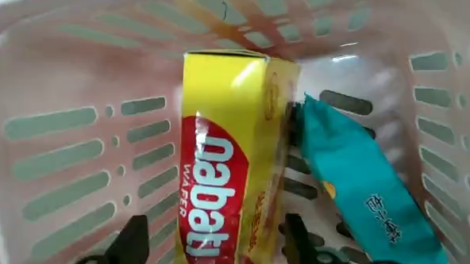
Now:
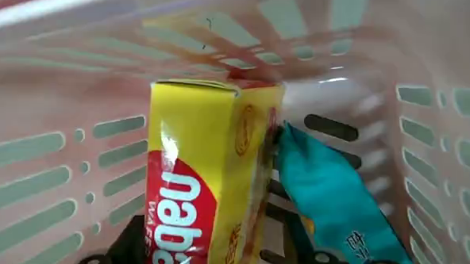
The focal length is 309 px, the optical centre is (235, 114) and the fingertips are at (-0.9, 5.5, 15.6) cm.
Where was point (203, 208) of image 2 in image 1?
[236, 169]
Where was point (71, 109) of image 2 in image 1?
[102, 85]
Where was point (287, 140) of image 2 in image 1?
[306, 111]
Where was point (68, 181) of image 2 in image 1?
[102, 153]
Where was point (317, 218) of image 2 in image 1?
[338, 182]
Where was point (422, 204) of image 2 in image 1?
[438, 166]
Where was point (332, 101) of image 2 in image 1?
[346, 77]
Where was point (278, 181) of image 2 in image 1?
[294, 156]
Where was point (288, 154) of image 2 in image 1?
[308, 124]
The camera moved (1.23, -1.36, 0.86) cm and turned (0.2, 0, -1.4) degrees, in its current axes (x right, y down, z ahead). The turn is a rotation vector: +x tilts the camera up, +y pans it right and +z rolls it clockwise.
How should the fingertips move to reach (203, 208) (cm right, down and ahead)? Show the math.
Match in image 1: (236, 169)
Lens distortion: small
Corrected for the turn = (236, 169) rotated by (-0.2, 0, 1.4) degrees = (235, 170)
Shift in y = 170 - 208 = -38 px
Pixels from centre = 170 - 114 = 56 px
Depth = (focal length * move down - pixels from centre * move ahead) / shift = (309 * (-1.36) - 56 * 0.86) / (-38) = (-420.24 - 48.16) / (-38) = -468.4 / (-38) = 12.3 cm
Right of the camera = (x - centre x) * depth / focal length = (203 - 235) * 12.3 / 309 = -1.3 cm
Down from the camera = (y - centre y) * depth / focal length = (208 - 114) * 12.3 / 309 = 3.7 cm
From the fingertips = (right, down, depth) - fingertips = (-1.3, 3.7, 12.3) - (-0.9, 5.5, 15.6) = (-0.4, -1.8, -3.3) cm
Is that point where the fingertips would close? no
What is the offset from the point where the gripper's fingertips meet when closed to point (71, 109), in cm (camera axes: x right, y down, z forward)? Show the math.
Match in image 1: (102, 85)
Lens distortion: small
Corrected for the turn = (102, 85) rotated by (-0.2, 0, 1.4) degrees = (103, 83)
Shift in x = 103 - 71 = 32 px
Pixels from centre = 103 - 235 = -132 px
Depth = (focal length * move right - pixels from centre * move ahead) / shift = (309 * 1.23 - (-132) * 0.86) / 32 = (380.07 - (-113.52)) / 32 = 493.59 / 32 = 15.4 cm
Right of the camera = (x - centre x) * depth / focal length = (71 - 235) * 15.4 / 309 = -8.2 cm
Down from the camera = (y - centre y) * depth / focal length = (109 - 114) * 15.4 / 309 = -0.2 cm
From the fingertips = (right, down, depth) - fingertips = (-8.2, -0.2, 15.4) - (-0.9, 5.5, 15.6) = (-7.3, -5.7, -0.2) cm
Is that point where the fingertips would close? no
